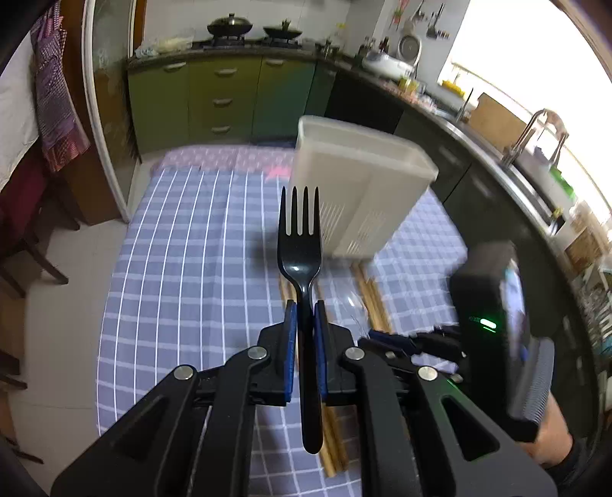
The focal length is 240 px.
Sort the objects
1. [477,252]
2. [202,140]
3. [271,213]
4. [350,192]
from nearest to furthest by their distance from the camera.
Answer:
[477,252]
[350,192]
[271,213]
[202,140]

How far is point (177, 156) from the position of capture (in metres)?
0.39

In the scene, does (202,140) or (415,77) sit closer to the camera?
(415,77)

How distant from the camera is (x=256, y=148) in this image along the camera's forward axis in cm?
44.5

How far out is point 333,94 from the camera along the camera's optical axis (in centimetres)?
126.2

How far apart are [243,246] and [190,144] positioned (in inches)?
63.65

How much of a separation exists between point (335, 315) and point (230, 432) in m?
0.24

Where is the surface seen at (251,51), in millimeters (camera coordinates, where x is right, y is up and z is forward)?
(-332, 1266, 1066)

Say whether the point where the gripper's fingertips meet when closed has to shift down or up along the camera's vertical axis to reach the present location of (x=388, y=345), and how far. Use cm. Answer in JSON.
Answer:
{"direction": "down", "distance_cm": 5.2}

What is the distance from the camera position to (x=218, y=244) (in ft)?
0.97

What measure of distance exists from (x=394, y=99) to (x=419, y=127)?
20.1 centimetres

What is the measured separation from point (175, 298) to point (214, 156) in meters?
0.29

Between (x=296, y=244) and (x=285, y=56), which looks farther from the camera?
(x=285, y=56)

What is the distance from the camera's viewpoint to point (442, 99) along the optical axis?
1086 millimetres

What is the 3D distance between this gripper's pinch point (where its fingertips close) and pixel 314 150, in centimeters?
12.8

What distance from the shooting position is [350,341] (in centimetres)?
8.9

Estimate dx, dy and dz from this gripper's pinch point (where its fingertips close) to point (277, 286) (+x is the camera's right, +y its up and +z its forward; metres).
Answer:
(-0.032, -0.008, 0.148)

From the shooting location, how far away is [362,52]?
4.263ft

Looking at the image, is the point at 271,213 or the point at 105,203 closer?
the point at 271,213

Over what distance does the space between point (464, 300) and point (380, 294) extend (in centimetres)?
21.6

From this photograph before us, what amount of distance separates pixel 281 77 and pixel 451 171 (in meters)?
1.29

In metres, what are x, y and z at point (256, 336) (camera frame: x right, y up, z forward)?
(-0.052, -0.093, 0.237)

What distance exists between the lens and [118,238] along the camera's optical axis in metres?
1.02

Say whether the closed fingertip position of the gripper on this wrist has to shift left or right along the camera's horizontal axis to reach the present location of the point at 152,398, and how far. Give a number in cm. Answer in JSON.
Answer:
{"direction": "left", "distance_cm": 4.7}

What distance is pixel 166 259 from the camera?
265 mm

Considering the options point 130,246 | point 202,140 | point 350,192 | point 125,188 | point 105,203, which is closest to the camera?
point 350,192

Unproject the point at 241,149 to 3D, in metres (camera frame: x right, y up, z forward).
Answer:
(-0.127, 0.204, 0.434)
